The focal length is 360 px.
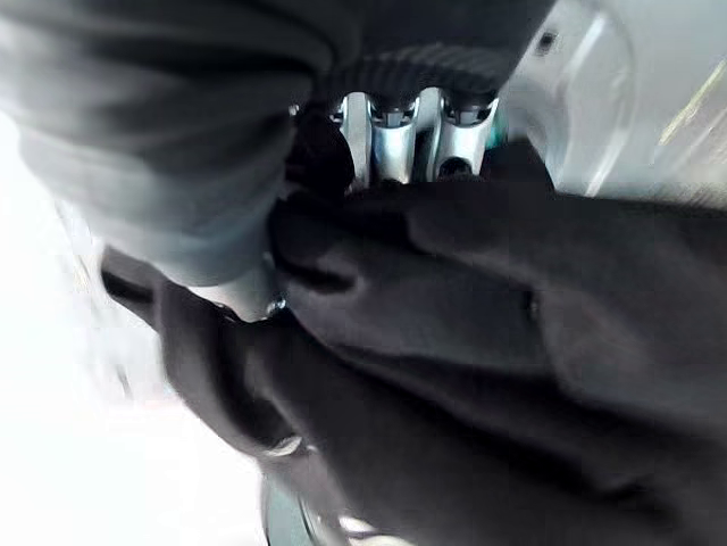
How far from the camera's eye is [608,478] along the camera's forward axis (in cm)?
6.8

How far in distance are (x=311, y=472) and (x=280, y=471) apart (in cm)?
1.8

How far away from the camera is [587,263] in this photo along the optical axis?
0.210 feet

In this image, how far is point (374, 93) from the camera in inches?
3.35

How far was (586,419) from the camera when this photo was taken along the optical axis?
68 millimetres

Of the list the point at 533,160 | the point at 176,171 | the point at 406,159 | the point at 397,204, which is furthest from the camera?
the point at 533,160

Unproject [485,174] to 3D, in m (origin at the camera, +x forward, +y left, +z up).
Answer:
(0.142, -0.055, 0.045)

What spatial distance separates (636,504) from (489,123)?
0.09 meters

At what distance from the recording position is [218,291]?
8.4 centimetres

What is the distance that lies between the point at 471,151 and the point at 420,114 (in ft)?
0.06

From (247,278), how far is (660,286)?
0.08 metres

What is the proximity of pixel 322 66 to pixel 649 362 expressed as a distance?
0.08 meters

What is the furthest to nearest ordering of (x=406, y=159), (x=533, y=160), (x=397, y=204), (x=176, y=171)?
(x=533, y=160), (x=406, y=159), (x=397, y=204), (x=176, y=171)

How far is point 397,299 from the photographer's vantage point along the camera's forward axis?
0.08 metres

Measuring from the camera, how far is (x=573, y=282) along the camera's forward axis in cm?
6.6

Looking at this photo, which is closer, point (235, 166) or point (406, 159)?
point (235, 166)

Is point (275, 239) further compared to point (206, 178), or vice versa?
point (275, 239)

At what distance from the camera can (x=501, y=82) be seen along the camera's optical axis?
0.08 meters

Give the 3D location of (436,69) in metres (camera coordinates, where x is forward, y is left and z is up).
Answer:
(0.074, -0.019, 0.045)

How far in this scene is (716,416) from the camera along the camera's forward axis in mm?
60

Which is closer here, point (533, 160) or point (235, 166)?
point (235, 166)

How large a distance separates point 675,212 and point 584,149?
38.3 centimetres

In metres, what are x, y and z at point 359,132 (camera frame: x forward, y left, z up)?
(0.124, -0.005, 0.054)
